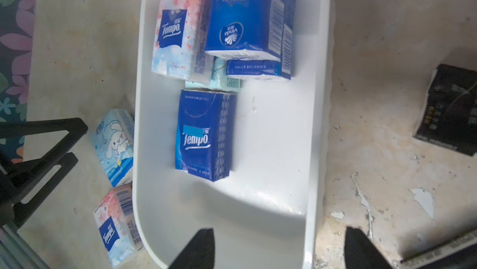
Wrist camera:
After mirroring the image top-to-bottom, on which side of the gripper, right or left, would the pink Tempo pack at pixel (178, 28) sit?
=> left
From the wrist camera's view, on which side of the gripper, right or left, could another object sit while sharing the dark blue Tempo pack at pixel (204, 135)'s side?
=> left
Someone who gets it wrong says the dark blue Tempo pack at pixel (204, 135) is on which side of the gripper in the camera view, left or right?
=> right
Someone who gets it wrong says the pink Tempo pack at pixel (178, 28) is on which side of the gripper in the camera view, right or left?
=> right
